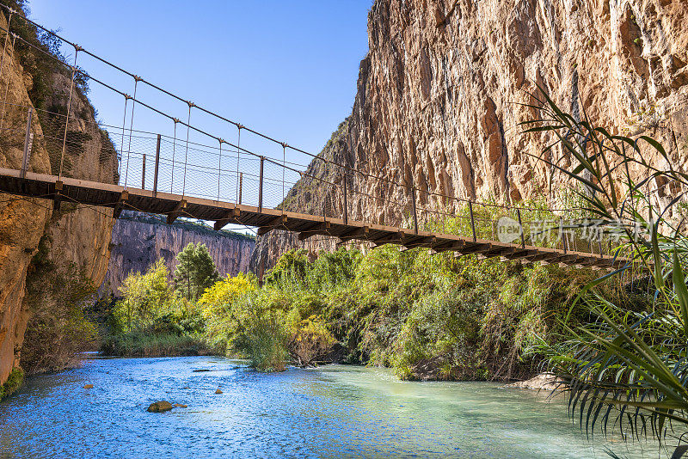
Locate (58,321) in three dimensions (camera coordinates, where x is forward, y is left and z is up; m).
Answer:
(9.72, 5.80, -1.86)

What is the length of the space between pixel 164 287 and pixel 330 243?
1064 cm

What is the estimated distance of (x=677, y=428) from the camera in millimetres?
5801

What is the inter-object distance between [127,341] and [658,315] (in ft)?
62.3

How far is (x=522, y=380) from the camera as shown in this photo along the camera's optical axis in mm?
10156

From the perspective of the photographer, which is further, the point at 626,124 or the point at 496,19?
the point at 496,19

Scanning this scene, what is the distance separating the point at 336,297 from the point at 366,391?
23.4 feet

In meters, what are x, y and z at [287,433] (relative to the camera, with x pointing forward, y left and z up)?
(5.86, 0.69, -2.50)

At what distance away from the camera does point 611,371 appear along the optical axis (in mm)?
6320

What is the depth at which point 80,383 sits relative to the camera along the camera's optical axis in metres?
9.90

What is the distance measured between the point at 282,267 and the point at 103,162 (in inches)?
628

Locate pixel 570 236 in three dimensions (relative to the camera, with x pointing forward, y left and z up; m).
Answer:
(9.58, -4.54, -0.15)

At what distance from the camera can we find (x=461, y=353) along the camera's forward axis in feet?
35.1

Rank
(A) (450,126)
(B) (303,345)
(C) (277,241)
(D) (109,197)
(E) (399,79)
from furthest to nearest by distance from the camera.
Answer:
(C) (277,241)
(E) (399,79)
(A) (450,126)
(B) (303,345)
(D) (109,197)

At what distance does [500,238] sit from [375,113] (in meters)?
18.6

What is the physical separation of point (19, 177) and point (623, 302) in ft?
31.7

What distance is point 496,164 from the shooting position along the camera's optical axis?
51.5ft

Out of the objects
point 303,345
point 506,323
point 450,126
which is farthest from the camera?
point 450,126

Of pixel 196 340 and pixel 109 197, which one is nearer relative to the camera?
pixel 109 197

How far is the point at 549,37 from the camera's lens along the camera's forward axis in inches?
532

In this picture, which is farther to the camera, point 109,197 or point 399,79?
point 399,79

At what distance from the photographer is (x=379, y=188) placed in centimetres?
2697

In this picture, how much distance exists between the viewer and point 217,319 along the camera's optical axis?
1625 centimetres
